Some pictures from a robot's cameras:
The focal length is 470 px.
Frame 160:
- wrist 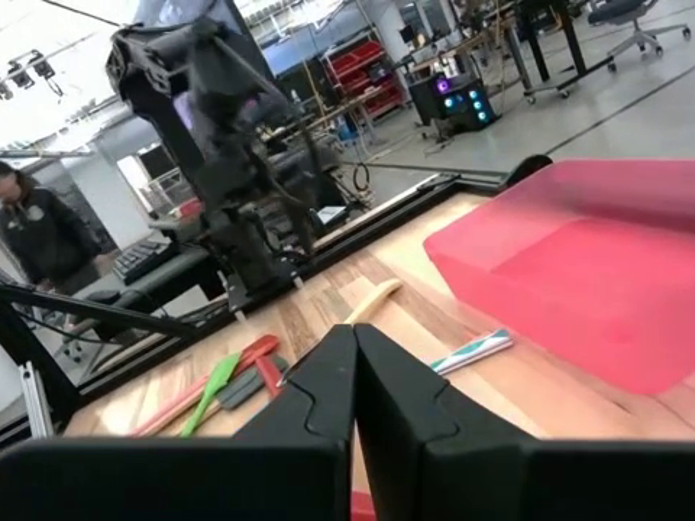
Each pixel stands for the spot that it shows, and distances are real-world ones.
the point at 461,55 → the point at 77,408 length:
511 cm
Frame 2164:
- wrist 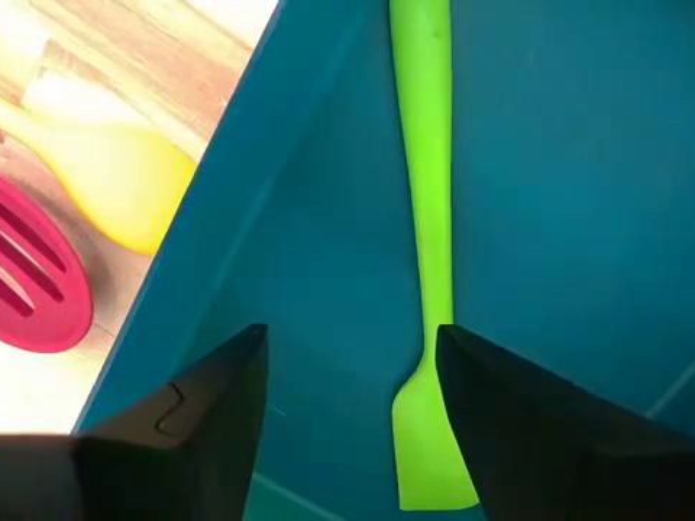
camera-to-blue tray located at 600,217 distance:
16 cm
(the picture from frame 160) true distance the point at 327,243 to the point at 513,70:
524 cm
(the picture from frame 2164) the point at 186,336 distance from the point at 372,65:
12 cm
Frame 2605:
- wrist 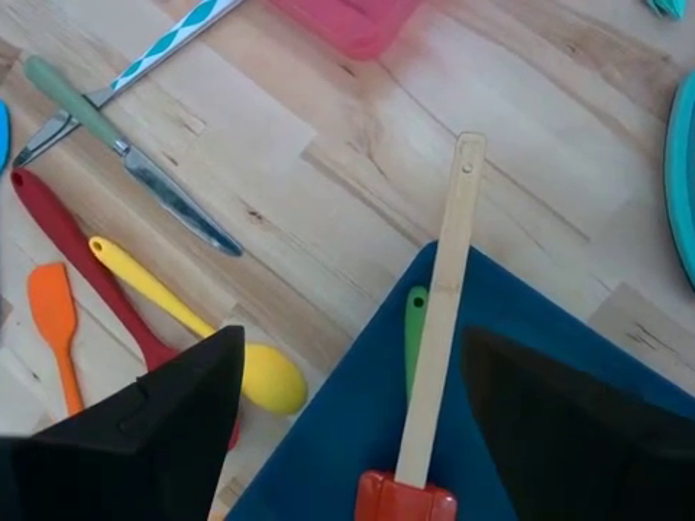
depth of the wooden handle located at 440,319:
26 cm
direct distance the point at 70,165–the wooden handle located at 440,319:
30 cm
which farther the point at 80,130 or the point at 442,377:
the point at 80,130
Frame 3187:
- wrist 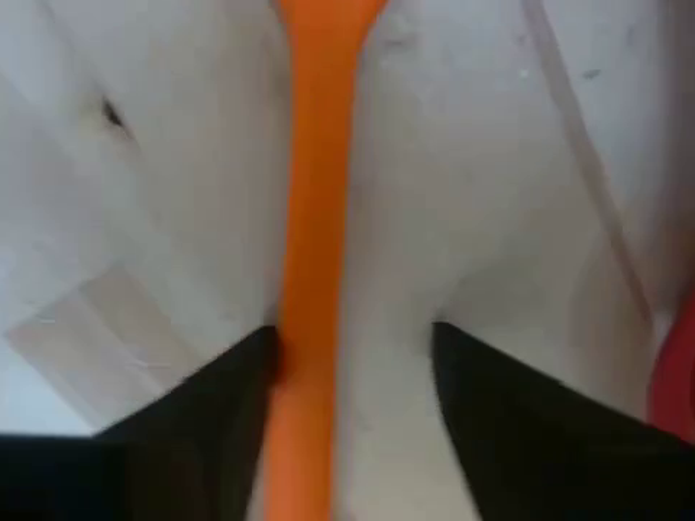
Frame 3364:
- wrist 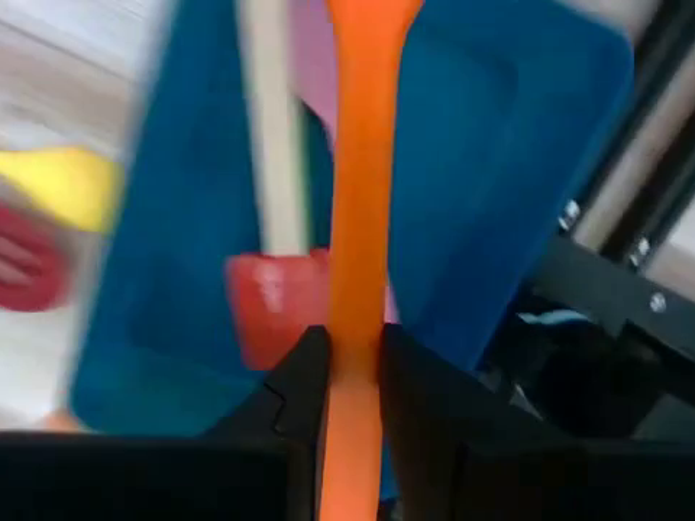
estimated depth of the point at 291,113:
20 cm
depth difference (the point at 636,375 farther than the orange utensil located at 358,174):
8 cm
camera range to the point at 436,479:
7 cm
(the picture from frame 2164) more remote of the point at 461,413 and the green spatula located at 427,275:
the green spatula located at 427,275
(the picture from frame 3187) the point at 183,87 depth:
8 cm
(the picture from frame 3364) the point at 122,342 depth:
26 cm
